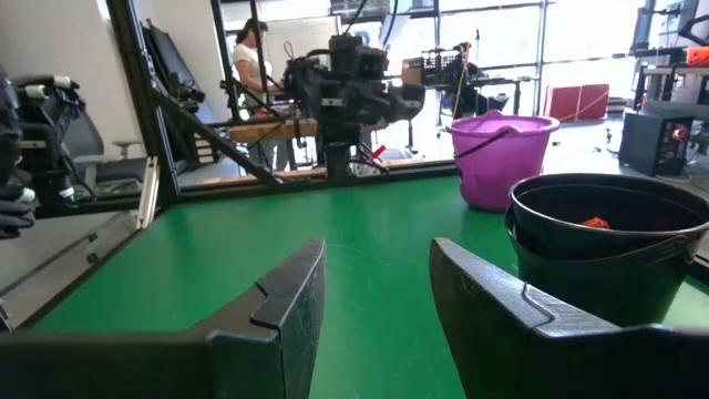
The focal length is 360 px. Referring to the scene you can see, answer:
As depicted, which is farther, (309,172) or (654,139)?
(654,139)

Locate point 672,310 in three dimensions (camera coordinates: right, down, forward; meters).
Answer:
(0.293, 0.104, 0.326)

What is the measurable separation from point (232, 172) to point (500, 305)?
971 millimetres

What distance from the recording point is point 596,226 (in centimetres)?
34.4

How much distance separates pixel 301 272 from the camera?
0.264 feet

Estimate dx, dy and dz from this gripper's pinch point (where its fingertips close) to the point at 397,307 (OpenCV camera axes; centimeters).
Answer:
(3.5, 9.3, 25.5)

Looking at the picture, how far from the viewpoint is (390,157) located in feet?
2.84

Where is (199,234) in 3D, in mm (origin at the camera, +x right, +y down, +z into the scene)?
(-253, 61, 598)

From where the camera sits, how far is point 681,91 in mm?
3286

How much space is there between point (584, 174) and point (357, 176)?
46.4cm

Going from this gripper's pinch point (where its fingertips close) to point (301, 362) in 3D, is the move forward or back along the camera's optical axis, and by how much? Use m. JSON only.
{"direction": "back", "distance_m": 0.033}

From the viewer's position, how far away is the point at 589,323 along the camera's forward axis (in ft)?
0.20

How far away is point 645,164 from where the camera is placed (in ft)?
10.02

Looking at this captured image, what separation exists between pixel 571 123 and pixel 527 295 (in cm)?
509.0

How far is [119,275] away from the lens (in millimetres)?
478

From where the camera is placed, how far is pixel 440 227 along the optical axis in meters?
0.53

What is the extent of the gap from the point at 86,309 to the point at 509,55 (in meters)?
4.55

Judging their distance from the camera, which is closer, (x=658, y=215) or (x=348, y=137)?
(x=658, y=215)

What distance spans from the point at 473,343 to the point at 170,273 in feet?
1.56

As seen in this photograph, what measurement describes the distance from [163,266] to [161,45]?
3.35 m

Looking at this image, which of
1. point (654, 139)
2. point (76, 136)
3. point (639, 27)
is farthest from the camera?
point (639, 27)

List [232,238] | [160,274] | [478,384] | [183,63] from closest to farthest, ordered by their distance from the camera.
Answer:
1. [478,384]
2. [160,274]
3. [232,238]
4. [183,63]

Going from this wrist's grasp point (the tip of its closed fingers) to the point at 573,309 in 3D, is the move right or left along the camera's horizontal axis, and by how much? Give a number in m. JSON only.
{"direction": "right", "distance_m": 0.030}

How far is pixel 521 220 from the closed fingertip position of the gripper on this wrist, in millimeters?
241

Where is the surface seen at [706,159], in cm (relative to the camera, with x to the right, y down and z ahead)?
(304.8, -32.9, 307.6)

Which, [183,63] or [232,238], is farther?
[183,63]

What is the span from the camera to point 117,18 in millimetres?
646
